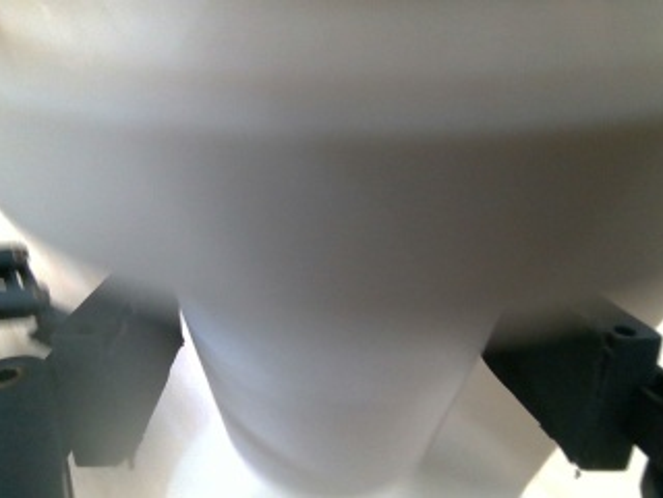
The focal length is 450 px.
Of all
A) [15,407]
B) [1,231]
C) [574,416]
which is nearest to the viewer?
[15,407]

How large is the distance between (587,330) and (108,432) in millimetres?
78

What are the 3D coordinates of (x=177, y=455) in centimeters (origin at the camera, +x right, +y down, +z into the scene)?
(-6.9, 9.2, 19.5)

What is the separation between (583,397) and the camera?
0.076 m

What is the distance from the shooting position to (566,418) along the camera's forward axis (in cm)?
7.9

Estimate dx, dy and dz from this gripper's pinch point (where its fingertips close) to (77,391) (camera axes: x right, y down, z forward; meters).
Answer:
(-0.037, 0.015, -0.048)

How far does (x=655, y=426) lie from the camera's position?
0.071 metres

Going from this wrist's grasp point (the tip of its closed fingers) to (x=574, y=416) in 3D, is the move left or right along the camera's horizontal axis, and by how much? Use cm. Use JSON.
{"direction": "right", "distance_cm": 4.1}

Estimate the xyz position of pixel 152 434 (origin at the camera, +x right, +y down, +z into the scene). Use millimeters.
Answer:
(-83, 86, 201)

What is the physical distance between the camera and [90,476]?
18.6cm

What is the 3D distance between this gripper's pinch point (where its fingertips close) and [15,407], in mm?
72

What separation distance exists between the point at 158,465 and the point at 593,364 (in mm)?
182

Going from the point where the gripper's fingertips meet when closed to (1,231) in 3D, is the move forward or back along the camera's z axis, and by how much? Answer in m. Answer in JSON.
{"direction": "forward", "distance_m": 0.187}

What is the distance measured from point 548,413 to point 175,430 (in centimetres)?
17.3

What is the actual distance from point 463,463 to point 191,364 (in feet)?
0.446

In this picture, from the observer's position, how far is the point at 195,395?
217mm

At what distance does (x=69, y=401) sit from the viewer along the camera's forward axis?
6.5 centimetres

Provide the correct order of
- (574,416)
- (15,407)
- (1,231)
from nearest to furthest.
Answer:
(15,407)
(574,416)
(1,231)

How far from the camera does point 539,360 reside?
0.084 meters

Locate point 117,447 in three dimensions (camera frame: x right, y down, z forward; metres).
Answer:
(-0.035, 0.032, 0.070)

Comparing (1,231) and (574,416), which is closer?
(574,416)

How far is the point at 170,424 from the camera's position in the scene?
20.5 cm

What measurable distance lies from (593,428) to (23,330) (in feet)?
0.901

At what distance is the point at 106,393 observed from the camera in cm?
6.6

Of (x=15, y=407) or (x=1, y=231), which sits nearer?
(x=15, y=407)

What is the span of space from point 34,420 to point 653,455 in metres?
0.086
